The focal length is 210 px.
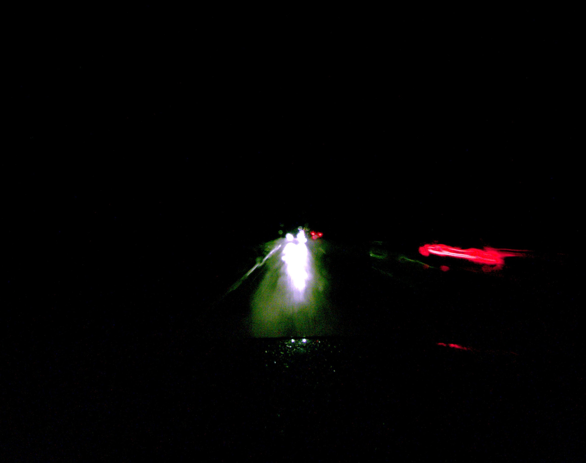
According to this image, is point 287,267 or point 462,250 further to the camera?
point 287,267

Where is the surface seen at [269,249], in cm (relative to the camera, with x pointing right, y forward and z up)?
(-187, 1580, -124)

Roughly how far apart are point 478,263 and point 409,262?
189 centimetres

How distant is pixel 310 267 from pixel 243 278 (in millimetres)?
3424

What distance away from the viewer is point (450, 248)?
4098 mm

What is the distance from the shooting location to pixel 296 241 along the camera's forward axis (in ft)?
93.4

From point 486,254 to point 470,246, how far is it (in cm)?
56

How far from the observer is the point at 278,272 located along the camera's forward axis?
8388 millimetres

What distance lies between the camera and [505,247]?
306 centimetres

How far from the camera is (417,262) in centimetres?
510

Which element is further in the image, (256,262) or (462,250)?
(256,262)

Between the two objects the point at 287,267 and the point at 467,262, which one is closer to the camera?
the point at 467,262

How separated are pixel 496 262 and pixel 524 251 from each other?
0.37 meters

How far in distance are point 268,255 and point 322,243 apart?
14.2 m

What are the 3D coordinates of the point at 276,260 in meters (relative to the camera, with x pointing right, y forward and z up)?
(-1.00, 11.93, -1.52)

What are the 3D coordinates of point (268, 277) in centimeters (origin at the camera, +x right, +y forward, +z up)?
(-92, 756, -161)

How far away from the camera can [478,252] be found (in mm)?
3462

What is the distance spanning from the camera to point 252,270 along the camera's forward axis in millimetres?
8237

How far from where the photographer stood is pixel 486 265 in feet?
10.8

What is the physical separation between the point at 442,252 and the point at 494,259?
1.22m

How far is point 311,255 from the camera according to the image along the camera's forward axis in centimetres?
1384
